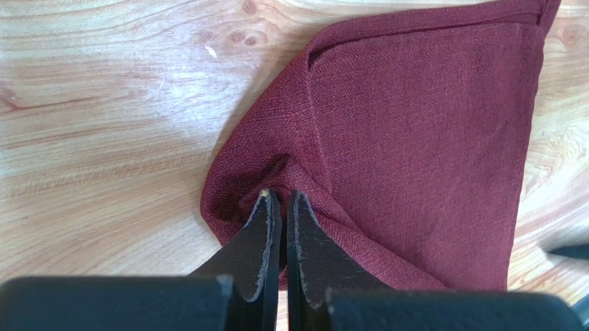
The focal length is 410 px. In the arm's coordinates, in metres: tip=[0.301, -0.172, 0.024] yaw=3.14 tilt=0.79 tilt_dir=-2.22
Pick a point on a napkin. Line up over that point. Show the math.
Napkin: at (427, 136)
Going straight down, the gripper lands at: (261, 186)
Gap right in the picture ~ 0.095 m
Gap up in the picture ~ 0.009 m
Picture right, in the arm's axes = (cos(yaw), sin(yaw)) = (cos(3.14), sin(3.14)) = (-1.000, 0.002)
Picture up, in the arm's axes = (-sin(yaw), cos(yaw)) = (-0.002, -1.000)
Move = gap right * picture right + gap up * picture up = 0.095 * (-1.000, 0.002) + 0.009 * (-0.002, -1.000) = (-0.095, -0.009) m
Target = tip + move = (0.301, -0.172) + (-0.095, -0.009) = (0.206, -0.181) m
Distance to move = sqrt((-0.095)**2 + (-0.009)**2) = 0.095 m
Lined up to begin with (within 0.02 m)? 0.095 >= 0.02, so no
